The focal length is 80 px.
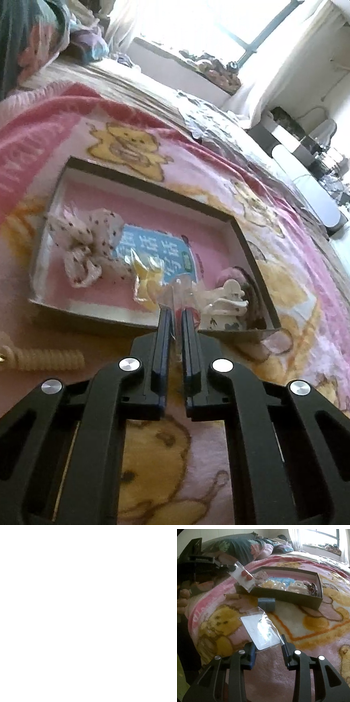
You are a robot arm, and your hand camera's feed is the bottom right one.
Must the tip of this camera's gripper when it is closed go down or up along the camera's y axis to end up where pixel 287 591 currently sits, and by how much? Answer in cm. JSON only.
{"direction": "up", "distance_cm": 10.0}

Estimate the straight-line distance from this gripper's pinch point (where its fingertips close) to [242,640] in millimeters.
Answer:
66

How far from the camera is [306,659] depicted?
6.0 cm

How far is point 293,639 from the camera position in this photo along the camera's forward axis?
0.15m

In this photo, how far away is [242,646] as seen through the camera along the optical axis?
0.15m

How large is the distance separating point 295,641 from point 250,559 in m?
0.62

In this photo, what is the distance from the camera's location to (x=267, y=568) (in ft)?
1.30

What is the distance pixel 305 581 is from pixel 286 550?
1251 mm

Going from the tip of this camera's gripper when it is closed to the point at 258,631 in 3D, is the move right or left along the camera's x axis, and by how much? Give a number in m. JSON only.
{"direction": "left", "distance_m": 0.018}

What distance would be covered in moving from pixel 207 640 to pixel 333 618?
358 millimetres

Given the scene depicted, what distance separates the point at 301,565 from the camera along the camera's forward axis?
1.542ft

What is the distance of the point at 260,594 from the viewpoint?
9.82 inches

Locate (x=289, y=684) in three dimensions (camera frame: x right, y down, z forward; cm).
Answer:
(4.1, 11.7, 9.5)

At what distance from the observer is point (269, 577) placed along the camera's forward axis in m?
0.36

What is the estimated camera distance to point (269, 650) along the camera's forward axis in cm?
14.0

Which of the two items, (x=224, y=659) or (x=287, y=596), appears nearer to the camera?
(x=224, y=659)

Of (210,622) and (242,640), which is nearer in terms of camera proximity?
(242,640)

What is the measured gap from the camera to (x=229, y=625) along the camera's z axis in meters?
0.20

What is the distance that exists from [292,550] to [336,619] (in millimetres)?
1637

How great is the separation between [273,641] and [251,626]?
34 mm

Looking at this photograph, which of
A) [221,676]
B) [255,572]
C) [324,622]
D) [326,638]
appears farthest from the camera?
[255,572]

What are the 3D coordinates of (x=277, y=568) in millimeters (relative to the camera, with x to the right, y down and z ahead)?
(67, -244, 374)

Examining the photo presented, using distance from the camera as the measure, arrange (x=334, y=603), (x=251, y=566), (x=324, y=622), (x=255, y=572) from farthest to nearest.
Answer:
(x=251, y=566) → (x=255, y=572) → (x=334, y=603) → (x=324, y=622)

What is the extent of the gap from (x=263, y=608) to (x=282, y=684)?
169mm

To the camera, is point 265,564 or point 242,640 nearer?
point 242,640

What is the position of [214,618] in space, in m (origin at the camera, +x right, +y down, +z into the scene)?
(-0.154, 0.009, 0.223)

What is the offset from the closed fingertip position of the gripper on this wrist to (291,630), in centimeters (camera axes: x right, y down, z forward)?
(4.7, -0.6, 3.4)
